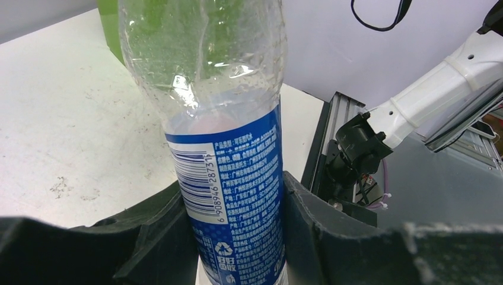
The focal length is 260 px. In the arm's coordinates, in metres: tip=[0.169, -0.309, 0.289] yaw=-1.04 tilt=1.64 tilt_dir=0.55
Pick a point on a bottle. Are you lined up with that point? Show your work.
Bottle: pixel (203, 46)
Going straight down, the gripper lands: below the picture
Gap right in the picture: about -0.030 m
Gap up in the picture: about -0.012 m (measured parallel to the ground, though from here the point appears above the landing spot)
Picture right, in the arm's axes = (cos(yaw), sin(yaw)) = (cos(-1.04), sin(-1.04)) = (0.506, -0.862)
Picture up, in the arm's axes = (-sin(yaw), cos(yaw)) = (0.862, 0.506)
Move = gap right * picture right + gap up * picture up = -0.030 * (0.506, -0.862) + (-0.012) * (0.862, 0.506) = (-0.026, 0.020) m
Target = tip + move = (0.169, -0.309) + (-0.026, 0.020) = (0.143, -0.289) m
Distance to move = sqrt((-0.026)^2 + 0.020^2) = 0.033 m
Lined up (within 0.02 m)? 0.033 >= 0.02, so no
